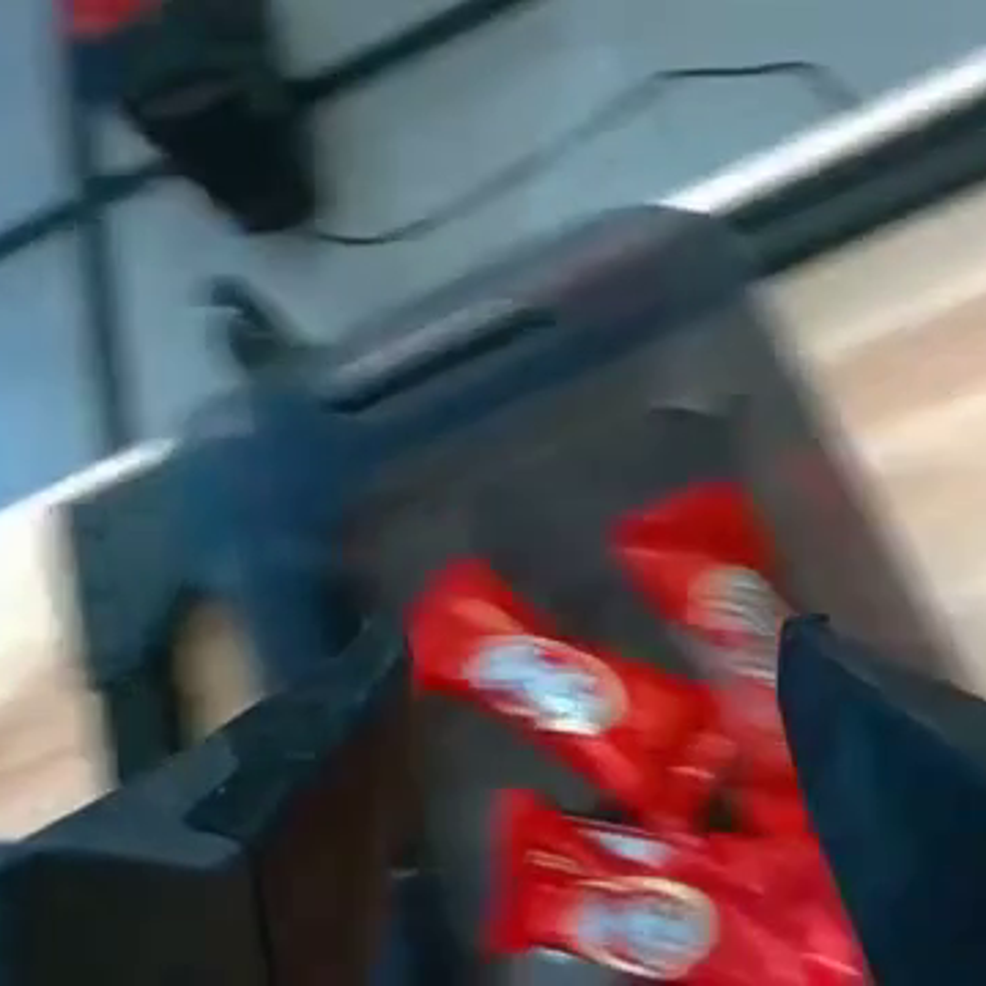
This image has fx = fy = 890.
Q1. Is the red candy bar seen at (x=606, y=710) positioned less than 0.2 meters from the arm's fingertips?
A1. yes

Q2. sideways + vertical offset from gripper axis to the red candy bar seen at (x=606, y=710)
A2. 0.011 meters right, then 0.067 meters down

